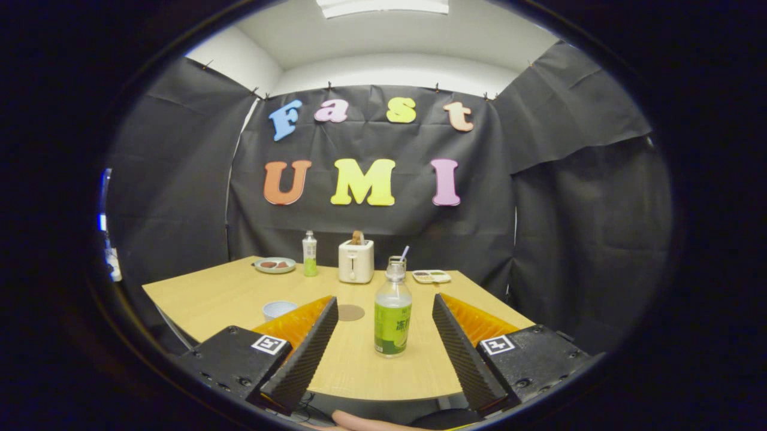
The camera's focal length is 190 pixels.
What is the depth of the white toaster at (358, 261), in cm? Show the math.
True span ≈ 13.3 cm
Edge pixels: (338, 261), (373, 261)
Apparent span = 373 − 338 = 35 px
Distance from the camera = focal length × true span / apparent span = 190 × 13.3 / 35 = 72.2 cm
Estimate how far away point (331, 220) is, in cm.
100.3
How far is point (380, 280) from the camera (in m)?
0.744
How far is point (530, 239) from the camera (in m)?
0.830
